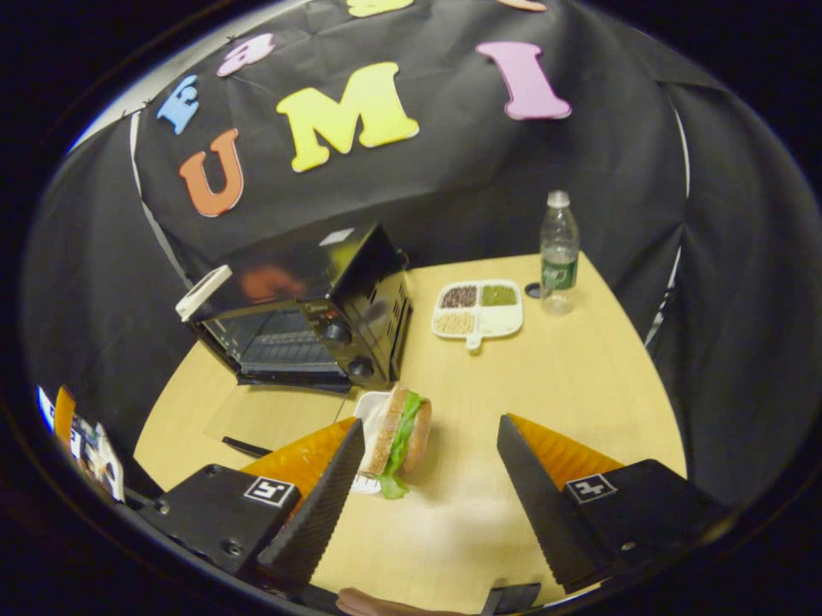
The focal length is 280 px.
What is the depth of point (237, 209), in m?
0.652
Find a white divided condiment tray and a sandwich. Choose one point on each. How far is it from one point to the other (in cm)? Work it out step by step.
White divided condiment tray: at (490, 322), depth ≈ 45.2 cm
Sandwich: at (399, 424), depth ≈ 22.2 cm
Gap in the image plane ≈ 16.1 cm
Depth gap = 45.2 − 22.2 = 23.0 cm
Total distance = √(gap in the image plane² + depth gap²) = √(16.1² + 23.0²) = 28.1 cm
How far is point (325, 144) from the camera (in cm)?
53.5
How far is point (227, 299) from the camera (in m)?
0.374
